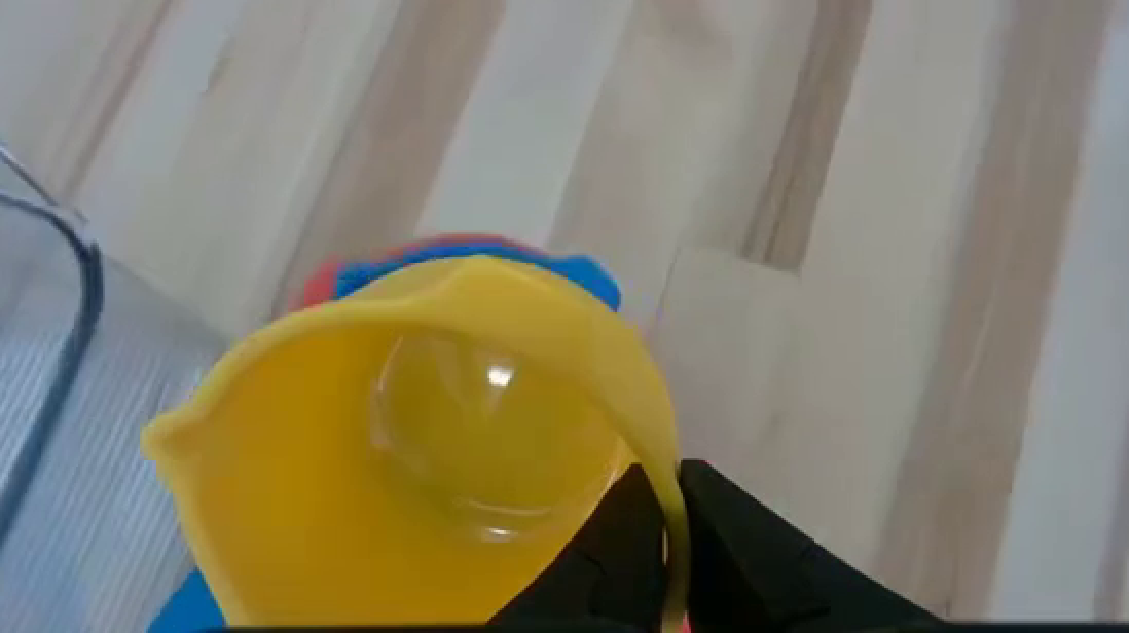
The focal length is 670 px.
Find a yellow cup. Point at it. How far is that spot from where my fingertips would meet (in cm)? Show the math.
Where the fingertips would meet: pixel (668, 492), depth ≈ 11.0 cm
Yellow cup: pixel (391, 453), depth ≈ 14.5 cm
Ahead = object depth - fingertip depth = 14.5 - 11.0 = 3.5 cm
Right of the fingertips ≈ -5.7 cm
Down from the fingertips ≈ -0.2 cm
Distance = √(ahead² + right² + down²) = √(3.5² + (-5.7)² + (-0.2)²) = 6.7 cm
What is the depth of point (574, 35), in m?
0.246
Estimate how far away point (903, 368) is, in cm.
23.0
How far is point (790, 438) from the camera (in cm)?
22.3
